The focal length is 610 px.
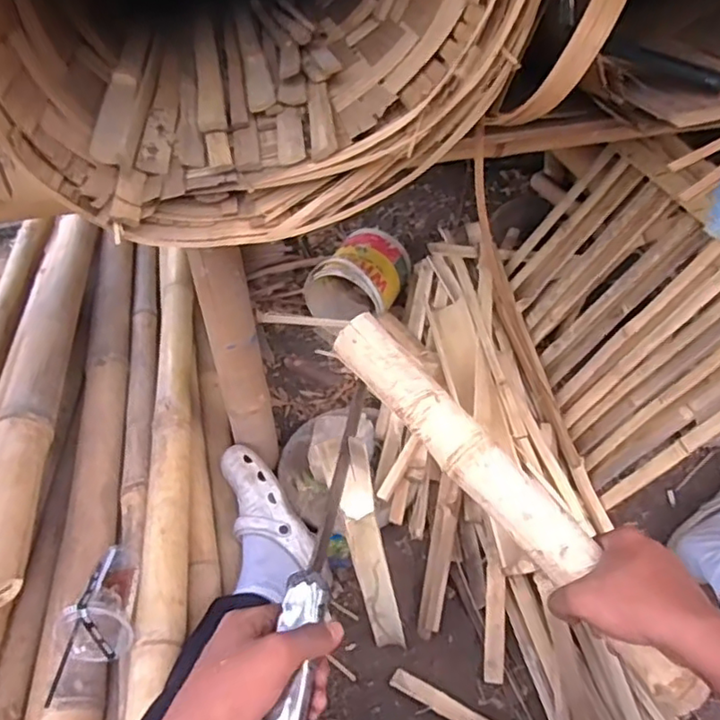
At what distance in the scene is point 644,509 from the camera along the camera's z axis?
1.016 metres

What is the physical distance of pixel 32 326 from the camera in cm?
101.2

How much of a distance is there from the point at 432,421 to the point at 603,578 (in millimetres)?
183

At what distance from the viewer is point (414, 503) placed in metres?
1.002

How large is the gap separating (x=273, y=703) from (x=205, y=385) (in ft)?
2.819

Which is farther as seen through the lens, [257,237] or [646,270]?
[646,270]

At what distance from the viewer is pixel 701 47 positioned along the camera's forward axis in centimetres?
73.5

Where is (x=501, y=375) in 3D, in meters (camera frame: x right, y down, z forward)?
(0.231, 0.026, 1.006)

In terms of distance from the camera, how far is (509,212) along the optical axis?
1404mm

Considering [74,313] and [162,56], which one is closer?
[162,56]

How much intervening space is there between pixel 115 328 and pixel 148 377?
14.2 centimetres

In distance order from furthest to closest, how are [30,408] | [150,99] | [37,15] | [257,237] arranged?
[30,408], [150,99], [37,15], [257,237]

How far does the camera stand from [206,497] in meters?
0.988

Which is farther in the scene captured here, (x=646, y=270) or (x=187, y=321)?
(x=187, y=321)

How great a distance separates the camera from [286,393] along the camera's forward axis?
4.100 ft

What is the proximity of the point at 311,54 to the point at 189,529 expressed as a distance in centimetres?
65.7

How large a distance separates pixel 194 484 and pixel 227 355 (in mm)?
225

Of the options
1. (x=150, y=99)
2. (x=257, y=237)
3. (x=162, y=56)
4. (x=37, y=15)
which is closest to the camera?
(x=257, y=237)

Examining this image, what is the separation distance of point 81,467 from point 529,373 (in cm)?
74.4

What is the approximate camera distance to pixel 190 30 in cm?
91.9

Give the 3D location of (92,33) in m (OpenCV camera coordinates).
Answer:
(-0.336, -0.410, 0.770)

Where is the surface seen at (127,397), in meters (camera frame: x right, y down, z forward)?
(-0.413, 0.066, 1.089)

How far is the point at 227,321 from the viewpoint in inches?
34.34
